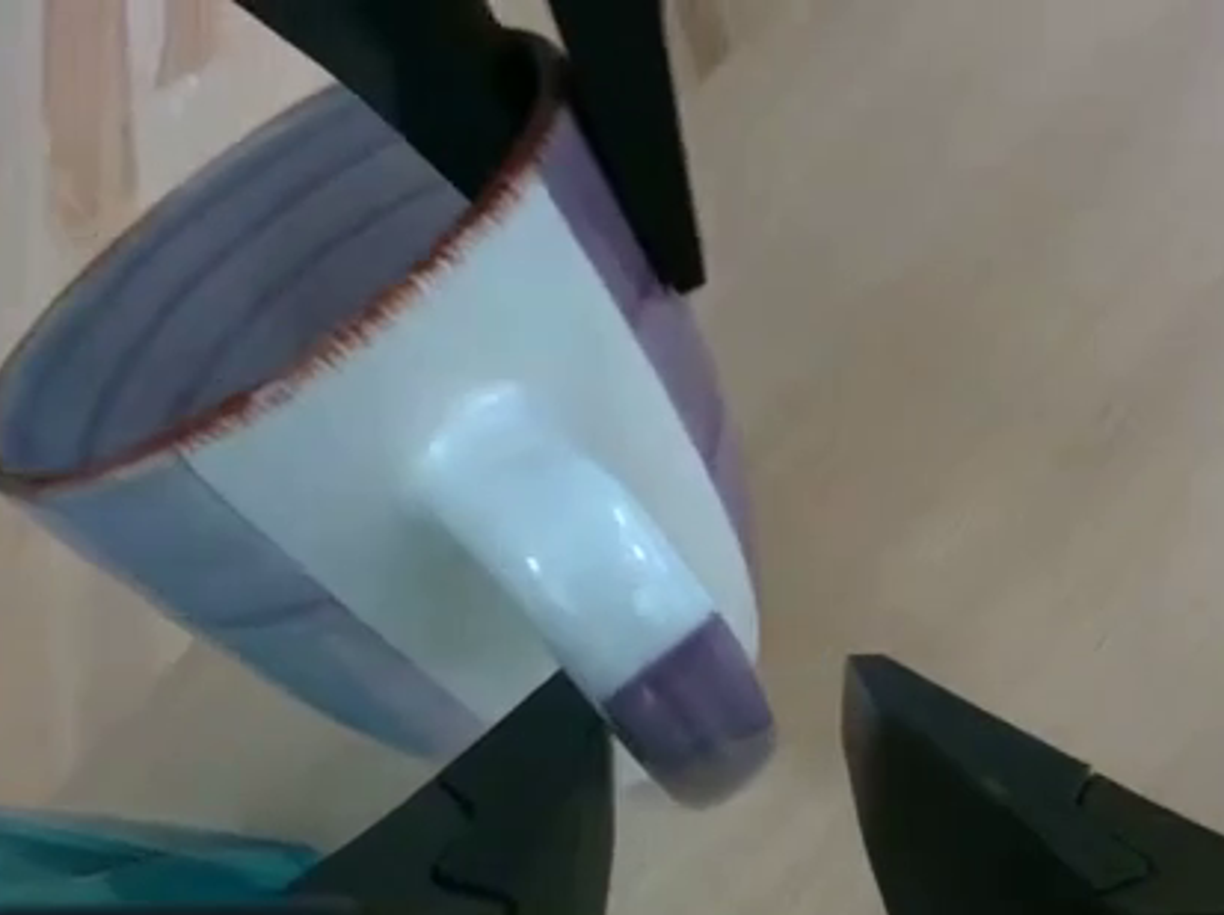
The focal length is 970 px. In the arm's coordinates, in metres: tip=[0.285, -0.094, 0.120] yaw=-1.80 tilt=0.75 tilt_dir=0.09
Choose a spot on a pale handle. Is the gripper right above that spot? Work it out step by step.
Pale handle: at (564, 572)
Where the gripper would land: (754, 693)
Offset right in the picture ≈ -0.012 m
Offset up in the picture ≈ 0.007 m
Picture right, in the arm's axes = (cos(yaw), sin(yaw)) = (cos(-1.80), sin(-1.80)) = (-0.227, -0.974)
Picture up, in the arm's axes = (-sin(yaw), cos(yaw)) = (0.974, -0.227)
Move = offset right × picture right + offset up × picture up = -0.012 × (-0.227, -0.974) + 0.007 × (0.974, -0.227) = (0.010, 0.010) m
New position = tip + move = (0.285, -0.094) + (0.010, 0.010) = (0.295, -0.084) m
Length of the move = √(0.010² + 0.010²) = 0.014 m
Lined up (within 0.02 m)? 0.014 < 0.02, so yes
